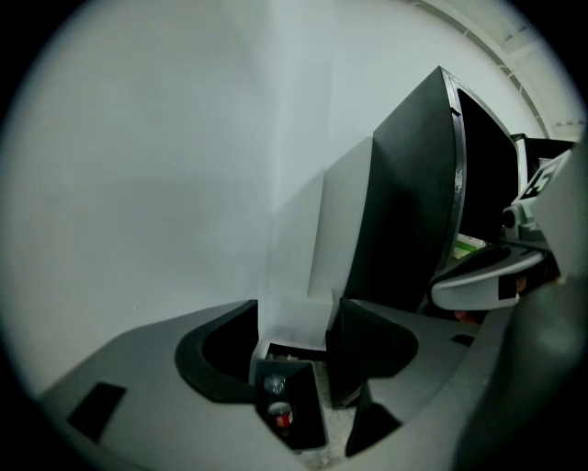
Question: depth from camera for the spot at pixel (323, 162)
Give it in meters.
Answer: 0.402 m.

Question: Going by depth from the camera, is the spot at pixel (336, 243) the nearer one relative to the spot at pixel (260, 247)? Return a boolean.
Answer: False

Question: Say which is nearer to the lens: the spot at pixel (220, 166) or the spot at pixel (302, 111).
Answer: The spot at pixel (220, 166).

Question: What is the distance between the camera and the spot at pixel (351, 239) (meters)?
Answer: 0.520 m.

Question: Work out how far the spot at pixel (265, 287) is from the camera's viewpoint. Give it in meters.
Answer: 0.459 m.

